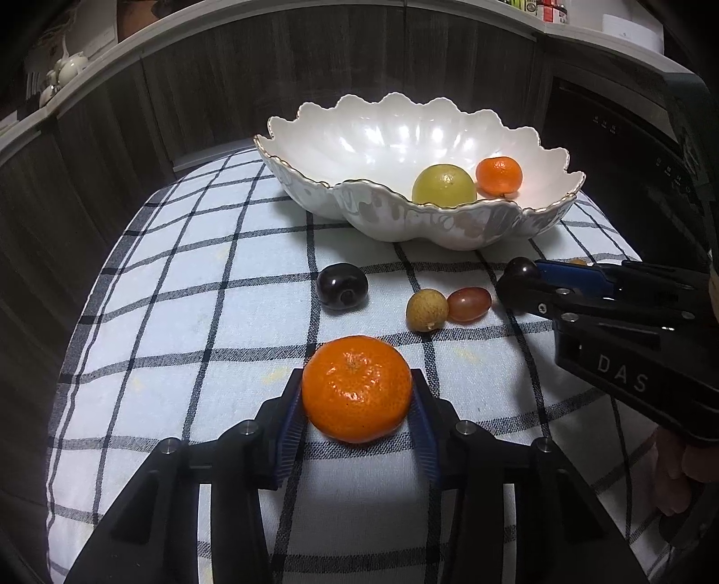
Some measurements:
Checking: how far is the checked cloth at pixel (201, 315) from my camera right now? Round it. Its depth is about 0.15 metres.
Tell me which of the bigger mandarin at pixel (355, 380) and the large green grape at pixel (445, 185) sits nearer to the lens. The bigger mandarin is closer.
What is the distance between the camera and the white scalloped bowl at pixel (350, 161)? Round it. I'd say 0.27 metres.
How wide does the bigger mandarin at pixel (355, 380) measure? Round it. I'd put it at 0.04 metres.
